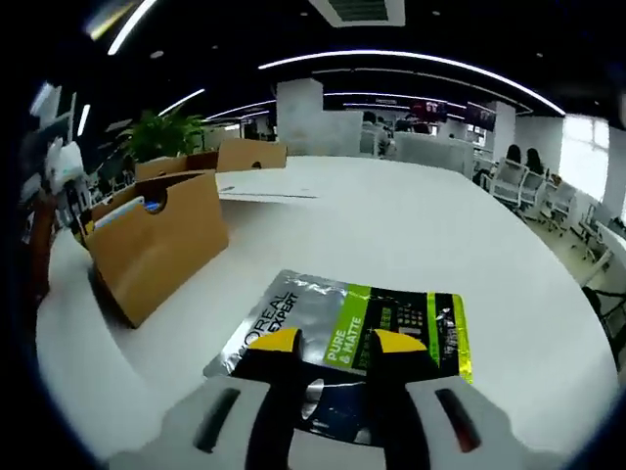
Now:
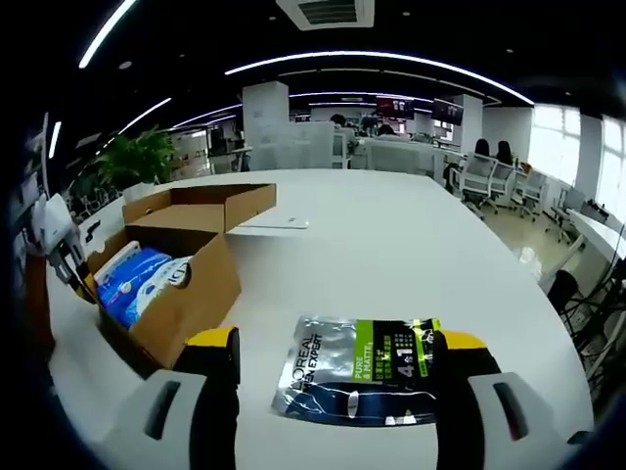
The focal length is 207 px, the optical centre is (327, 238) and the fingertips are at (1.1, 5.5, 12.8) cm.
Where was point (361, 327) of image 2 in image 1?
[354, 293]
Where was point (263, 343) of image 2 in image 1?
[229, 297]
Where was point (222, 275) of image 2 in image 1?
[205, 217]
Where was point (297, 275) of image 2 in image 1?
[293, 235]
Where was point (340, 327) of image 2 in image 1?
[326, 290]
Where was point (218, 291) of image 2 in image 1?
[199, 233]
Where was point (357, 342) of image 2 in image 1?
[343, 311]
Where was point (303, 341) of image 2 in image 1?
[273, 299]
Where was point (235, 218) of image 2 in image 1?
[232, 165]
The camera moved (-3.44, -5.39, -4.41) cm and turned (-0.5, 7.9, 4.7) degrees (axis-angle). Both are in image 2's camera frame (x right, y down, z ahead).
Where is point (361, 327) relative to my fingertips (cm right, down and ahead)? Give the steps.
Same point in image 1: (354, 293)
Lens distortion: too large to triangulate
Estimated depth ~ 20.7 cm
Right of the camera ~ 3.6 cm
Down from the camera ~ 9.6 cm
From the fingertips = (right, down, depth) - fingertips = (3.6, 9.6, 20.7) - (1.1, 5.5, 12.8) = (2.5, 4.1, 7.9) cm
Would the fingertips close on that exact spot? no
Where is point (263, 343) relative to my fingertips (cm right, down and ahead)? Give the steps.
Same point in image 1: (229, 297)
Lens distortion: significant, but it mostly cancels in the depth
Corrected for the turn = (229, 297) rotated by (0.5, -7.9, -4.7) degrees = (197, 309)
Shift in x = 197 - 263 = -66 px
Pixels from centre = 197 - 327 = -130 px
Depth = (focal length * move right - pixels from centre * move ahead) / shift = (207 * (-3.44) - (-130) * (-4.41)) / (-66) = (-712.08 - 573.3) / (-66) = -1285.38 / (-66) = 19.5 cm
Right of the camera ~ -6.9 cm
Down from the camera ~ 11.3 cm
From the fingertips = (right, down, depth) - fingertips = (-6.9, 11.3, 19.5) - (1.1, 5.5, 12.8) = (-8.0, 5.8, 6.7) cm
Would the fingertips close on that exact spot? no
